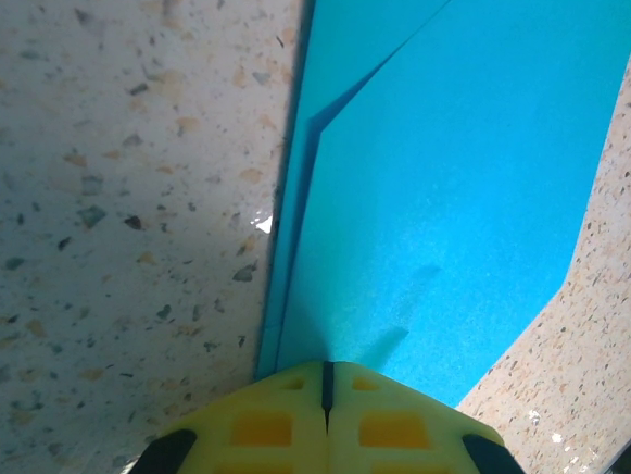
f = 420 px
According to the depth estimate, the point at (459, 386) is 5 inches from the camera.
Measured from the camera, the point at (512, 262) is 4 inches away.
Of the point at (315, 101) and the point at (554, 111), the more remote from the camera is the point at (554, 111).
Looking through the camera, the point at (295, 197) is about 3 inches away.
